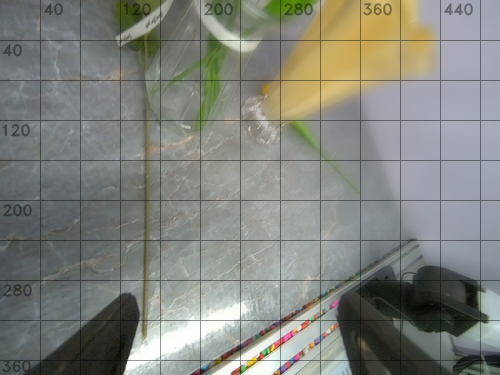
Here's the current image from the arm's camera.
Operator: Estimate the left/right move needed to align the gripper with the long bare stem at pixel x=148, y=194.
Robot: Left by 102 mm.
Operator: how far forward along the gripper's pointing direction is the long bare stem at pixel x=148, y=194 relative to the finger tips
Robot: ~156 mm.
